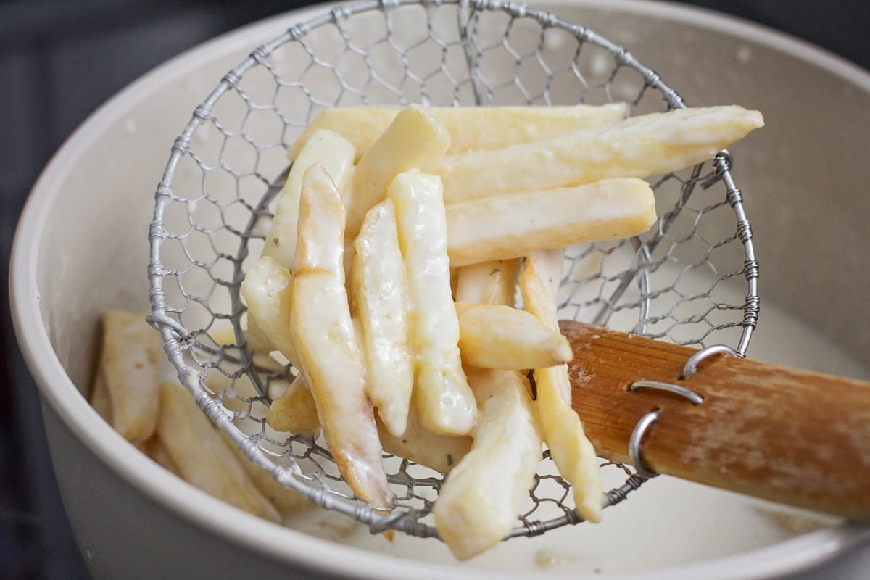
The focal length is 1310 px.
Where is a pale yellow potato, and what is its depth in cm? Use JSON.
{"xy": [334, 341], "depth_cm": 28.6}
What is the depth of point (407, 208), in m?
0.30
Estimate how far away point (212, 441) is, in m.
0.35
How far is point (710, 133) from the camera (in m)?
0.32
